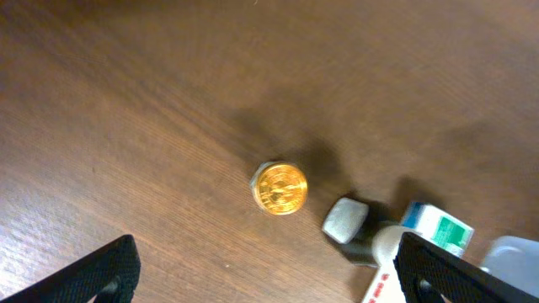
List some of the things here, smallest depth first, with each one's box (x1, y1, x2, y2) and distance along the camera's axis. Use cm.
- black and silver object: [322, 198, 411, 268]; 19.6 cm
- gold round bottle cap: [251, 162, 307, 215]; 20.9 cm
- green and white box: [401, 202, 474, 258]; 24.7 cm
- clear plastic container: [481, 236, 539, 298]; 25.6 cm

